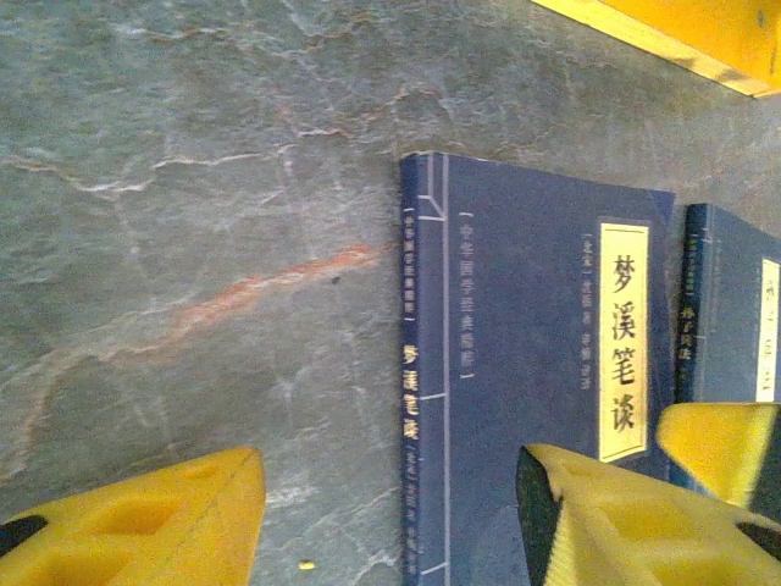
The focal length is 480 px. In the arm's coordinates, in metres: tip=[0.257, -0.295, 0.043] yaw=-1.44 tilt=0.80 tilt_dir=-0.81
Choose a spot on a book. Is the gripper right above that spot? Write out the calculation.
Book: pixel (538, 336)
Spot straight below the gripper: (308, 434)
Error right in the picture ≈ 0.080 m
Error up in the picture ≈ 0.019 m
Picture right, in the arm's axes = (cos(yaw), sin(yaw)) = (cos(-1.44), sin(-1.44)) = (0.130, -0.991)
Picture up, in the arm's axes = (-sin(yaw), cos(yaw)) = (0.991, 0.130)
Move = error right * picture right + error up * picture up = 0.080 * (0.130, -0.991) + 0.019 * (0.991, 0.130) = (0.029, -0.077) m
Target = tip + move = (0.257, -0.295) + (0.029, -0.077) = (0.286, -0.372) m
Length of the move = sqrt(0.029^2 + (-0.077)^2) = 0.082 m
Lined up (within 0.02 m)? 0.082 >= 0.02, so no
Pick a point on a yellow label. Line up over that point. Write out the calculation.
Yellow label: pixel (622, 241)
Spot straight below the gripper: (308, 434)
Error right in the picture ≈ 0.129 m
Error up in the picture ≈ 0.053 m
Picture right, in the arm's axes = (cos(yaw), sin(yaw)) = (cos(-1.44), sin(-1.44)) = (0.130, -0.991)
Picture up, in the arm's axes = (-sin(yaw), cos(yaw)) = (0.991, 0.130)
Move = error right * picture right + error up * picture up = 0.129 * (0.130, -0.991) + 0.053 * (0.991, 0.130) = (0.069, -0.121) m
Target = tip + move = (0.257, -0.295) + (0.069, -0.121) = (0.326, -0.416) m
Length of the move = sqrt(0.069^2 + (-0.121)^2) = 0.139 m
Already lined up (within 0.02 m)? 0.139 >= 0.02, so no
